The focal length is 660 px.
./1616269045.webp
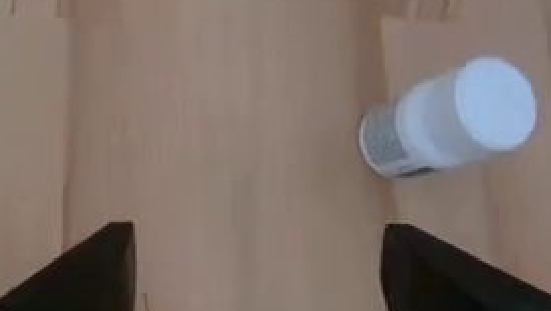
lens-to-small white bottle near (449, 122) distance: 234mm
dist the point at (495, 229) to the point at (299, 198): 95mm
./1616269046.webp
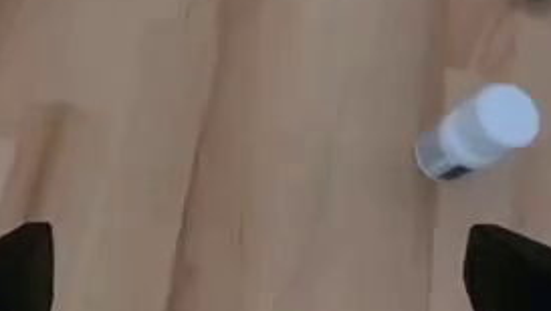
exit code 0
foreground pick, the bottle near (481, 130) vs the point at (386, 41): The bottle near (481, 130)
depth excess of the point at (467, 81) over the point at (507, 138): 86mm
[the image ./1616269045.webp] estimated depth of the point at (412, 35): 308mm
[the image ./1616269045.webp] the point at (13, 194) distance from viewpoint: 232mm
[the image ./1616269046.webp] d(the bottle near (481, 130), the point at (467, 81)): 91mm
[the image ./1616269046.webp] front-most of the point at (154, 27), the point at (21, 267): The point at (21, 267)
